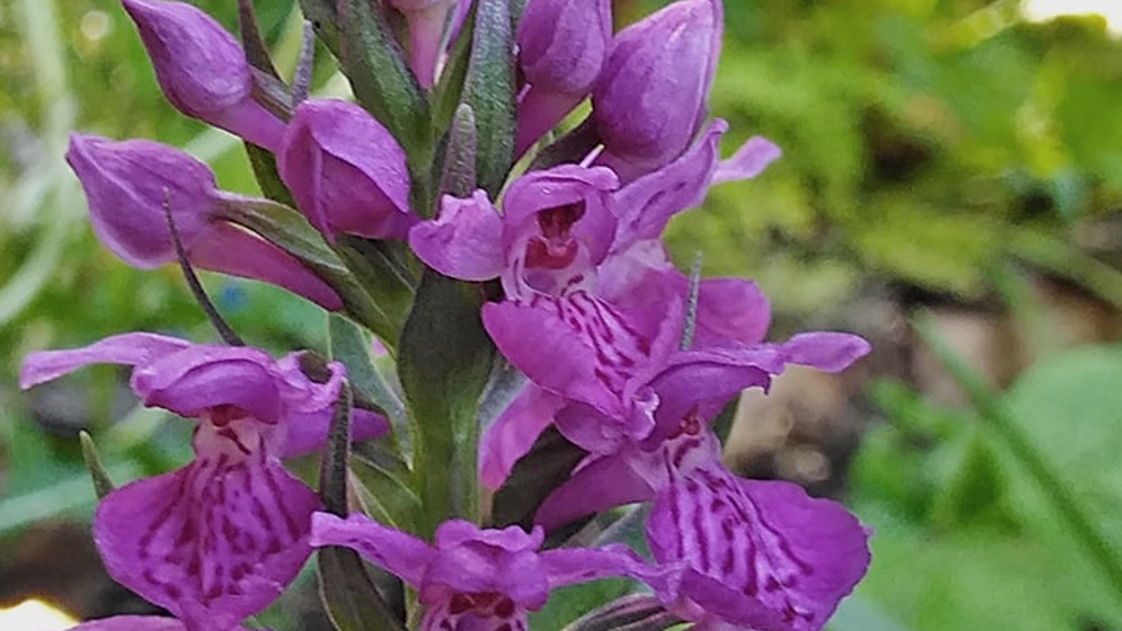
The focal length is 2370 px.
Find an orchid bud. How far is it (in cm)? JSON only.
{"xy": [178, 212], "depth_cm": 15.3}
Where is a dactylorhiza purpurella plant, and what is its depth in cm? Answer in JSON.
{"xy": [435, 399], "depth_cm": 14.5}
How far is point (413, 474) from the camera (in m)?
0.151
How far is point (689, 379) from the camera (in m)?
0.146
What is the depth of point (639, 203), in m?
0.150
